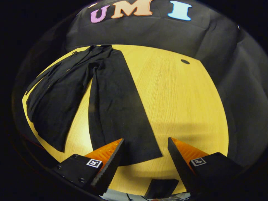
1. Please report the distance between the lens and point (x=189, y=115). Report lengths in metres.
0.203 metres.
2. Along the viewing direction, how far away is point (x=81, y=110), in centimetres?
21.6 centimetres.
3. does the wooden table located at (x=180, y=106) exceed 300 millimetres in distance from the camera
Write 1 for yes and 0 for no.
0
